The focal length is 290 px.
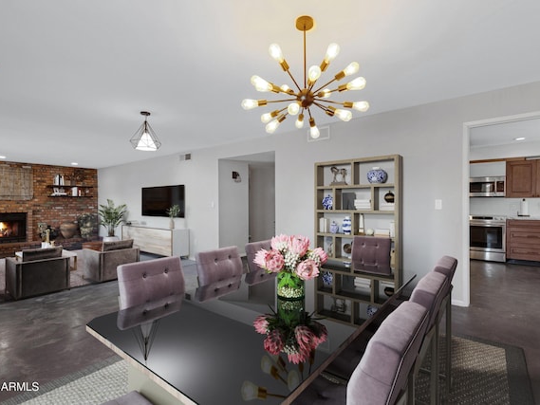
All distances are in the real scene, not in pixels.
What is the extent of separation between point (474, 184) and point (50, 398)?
7.24 metres

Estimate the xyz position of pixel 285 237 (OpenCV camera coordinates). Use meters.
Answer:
(0.09, 0.20, 1.61)

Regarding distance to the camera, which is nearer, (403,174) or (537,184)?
(403,174)

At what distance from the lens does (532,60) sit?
2.43m

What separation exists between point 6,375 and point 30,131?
13.5 ft

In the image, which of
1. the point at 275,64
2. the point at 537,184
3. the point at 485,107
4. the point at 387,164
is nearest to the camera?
the point at 275,64

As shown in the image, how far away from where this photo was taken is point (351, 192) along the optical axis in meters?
4.13

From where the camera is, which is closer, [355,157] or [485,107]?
[485,107]

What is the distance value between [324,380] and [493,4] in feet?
7.68

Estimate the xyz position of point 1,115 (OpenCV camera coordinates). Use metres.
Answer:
(-3.59, -1.17, 3.93)

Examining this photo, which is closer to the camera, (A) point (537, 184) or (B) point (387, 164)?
(B) point (387, 164)

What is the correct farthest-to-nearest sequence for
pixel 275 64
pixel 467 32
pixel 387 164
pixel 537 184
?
pixel 537 184
pixel 387 164
pixel 275 64
pixel 467 32

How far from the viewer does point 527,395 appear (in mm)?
1800

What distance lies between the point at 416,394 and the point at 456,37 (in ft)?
8.15

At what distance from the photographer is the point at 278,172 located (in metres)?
4.91

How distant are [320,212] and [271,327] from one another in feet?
10.2

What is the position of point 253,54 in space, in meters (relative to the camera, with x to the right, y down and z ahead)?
(-0.13, -1.20, 2.34)

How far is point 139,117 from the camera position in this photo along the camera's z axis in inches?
159

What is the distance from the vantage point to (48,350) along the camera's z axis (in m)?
2.46

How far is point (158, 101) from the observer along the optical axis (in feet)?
11.2

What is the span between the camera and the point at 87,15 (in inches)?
73.3

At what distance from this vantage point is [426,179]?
11.4 ft

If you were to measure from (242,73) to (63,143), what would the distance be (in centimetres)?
483
